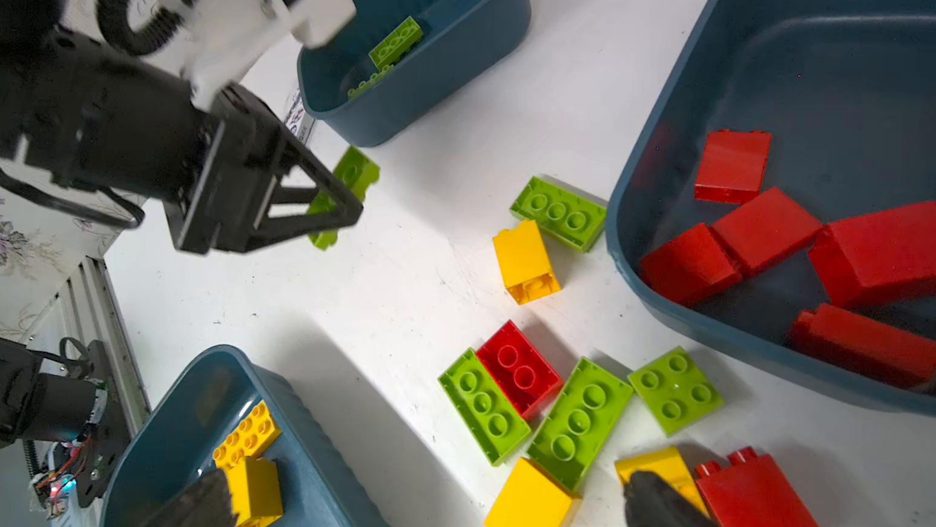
the lime green lego at pixel (672,386) width	31 millimeters
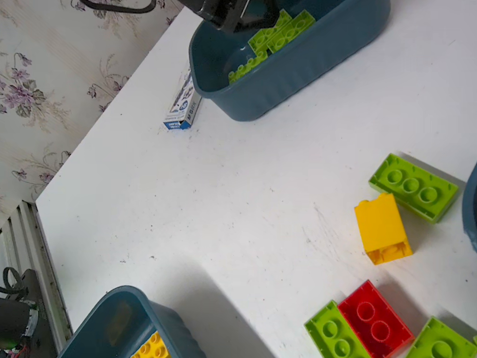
the yellow lego at pixel (385,241) width	31 millimeters
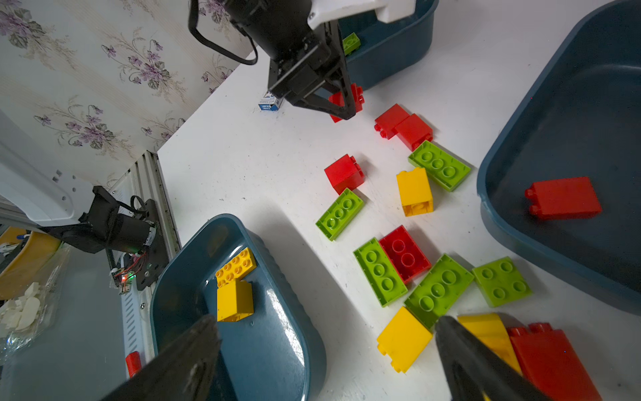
the green brick at pixel (377,266) width	32 millimeters
